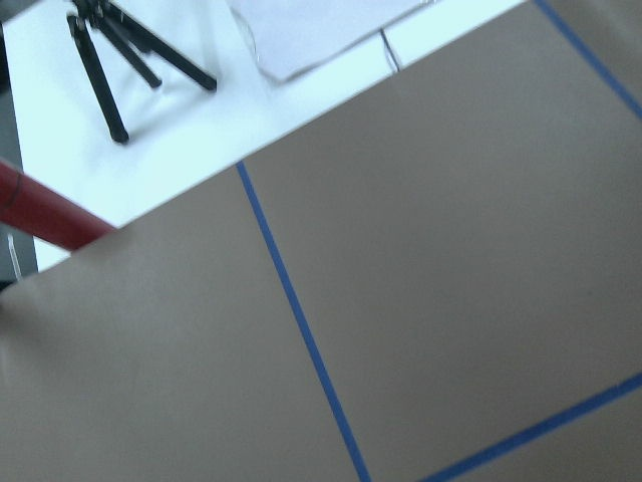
camera to the surface at (191,115) distance pls -> Approximately 76.6 cm.
In terms of depth, which comes first from the camera: the surface at (370,132) or the surface at (551,317)? -> The surface at (551,317) is closest.
Which lies at a shorter distance from the camera: the surface at (181,408) or the surface at (420,54)? -> Looks like the surface at (181,408).
In terms of distance to the camera, which is greater: the surface at (229,91) or the surface at (32,16)? -> I'd go with the surface at (32,16).
Could you work out the distance between the surface at (191,115) and the surface at (229,91)? -> The distance is about 7.4 cm.
